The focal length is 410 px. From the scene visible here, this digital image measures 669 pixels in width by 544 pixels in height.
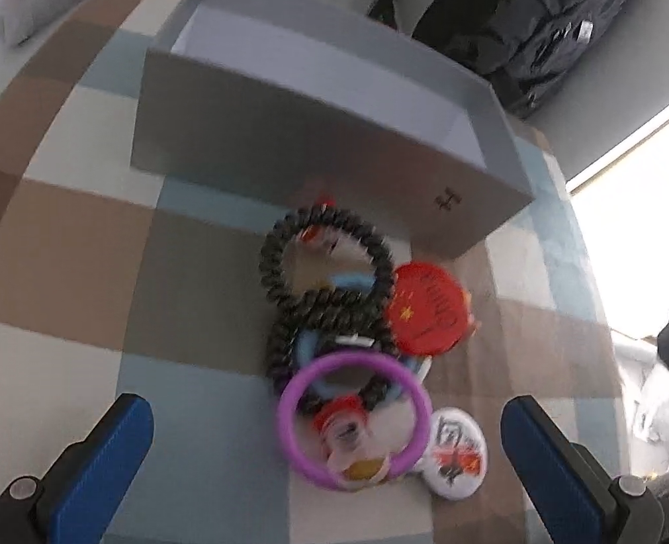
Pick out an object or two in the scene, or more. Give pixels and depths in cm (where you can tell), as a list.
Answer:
- red round badge (425,312): 16.7 cm
- purple ring (290,424)
- open grey box (300,133): 14.6 cm
- checkered tablecloth (61,259): 12.6 cm
- white badge (455,460): 15.7 cm

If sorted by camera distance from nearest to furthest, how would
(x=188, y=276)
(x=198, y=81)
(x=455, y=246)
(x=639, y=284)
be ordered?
(x=198, y=81), (x=188, y=276), (x=455, y=246), (x=639, y=284)

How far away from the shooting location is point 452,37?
0.50m

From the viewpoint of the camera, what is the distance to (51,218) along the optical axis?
0.13 meters

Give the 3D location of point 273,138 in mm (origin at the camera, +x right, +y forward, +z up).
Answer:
(-23, 148, 51)

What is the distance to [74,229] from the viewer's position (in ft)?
0.44

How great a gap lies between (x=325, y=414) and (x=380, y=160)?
9.9 centimetres

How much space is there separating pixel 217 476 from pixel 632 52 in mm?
605

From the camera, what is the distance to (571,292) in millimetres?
272

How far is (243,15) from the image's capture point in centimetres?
18.3

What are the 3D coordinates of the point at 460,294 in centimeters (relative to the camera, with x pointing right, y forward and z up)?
(5.5, 17.2, -1.0)

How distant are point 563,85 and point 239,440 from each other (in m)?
0.61

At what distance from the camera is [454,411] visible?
0.17 metres

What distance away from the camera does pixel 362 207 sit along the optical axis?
18.6cm

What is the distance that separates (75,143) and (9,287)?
0.237ft

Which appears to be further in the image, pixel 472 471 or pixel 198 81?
pixel 472 471

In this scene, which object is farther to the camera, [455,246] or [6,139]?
[455,246]

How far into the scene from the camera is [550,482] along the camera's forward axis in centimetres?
7.4
